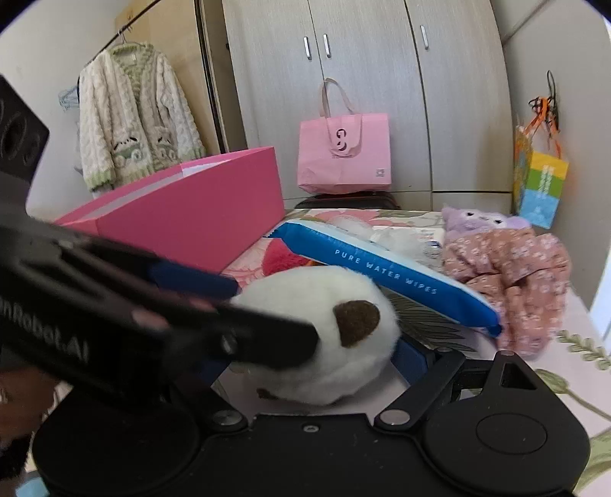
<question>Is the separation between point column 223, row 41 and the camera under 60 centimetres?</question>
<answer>No.</answer>
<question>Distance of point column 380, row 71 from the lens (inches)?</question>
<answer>About 31.5 inches.</answer>
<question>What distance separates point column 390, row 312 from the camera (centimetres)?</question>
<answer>About 11.7 centimetres.</answer>
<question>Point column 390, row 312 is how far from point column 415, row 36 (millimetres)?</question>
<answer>About 1072 millimetres.</answer>
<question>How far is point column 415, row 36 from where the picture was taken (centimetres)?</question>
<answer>About 69.4 centimetres.</answer>
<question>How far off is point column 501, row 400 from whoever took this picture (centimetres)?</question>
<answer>About 5.2 centimetres.</answer>
